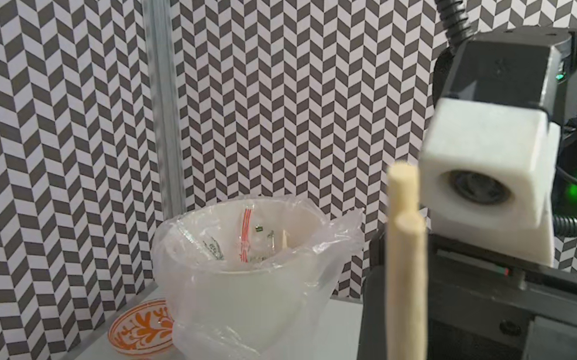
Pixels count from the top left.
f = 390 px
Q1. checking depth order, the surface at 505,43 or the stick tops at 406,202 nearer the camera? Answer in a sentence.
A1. Looking at the surface at 505,43 and the stick tops at 406,202, the camera sits closer to the stick tops at 406,202.

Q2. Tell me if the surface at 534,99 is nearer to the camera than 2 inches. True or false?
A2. False

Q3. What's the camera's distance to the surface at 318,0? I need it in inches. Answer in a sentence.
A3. Along the camera's viewing axis, the surface at 318,0 is 26.2 inches out.

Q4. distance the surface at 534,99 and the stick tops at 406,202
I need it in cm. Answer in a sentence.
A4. The actual distance between the surface at 534,99 and the stick tops at 406,202 is close to 5.9 centimeters.

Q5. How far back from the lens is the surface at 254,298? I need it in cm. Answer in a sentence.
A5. In this image, the depth of the surface at 254,298 is roughly 44.9 centimeters.

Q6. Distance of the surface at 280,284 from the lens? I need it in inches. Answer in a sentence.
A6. The surface at 280,284 has a depth from the camera of 17.8 inches.

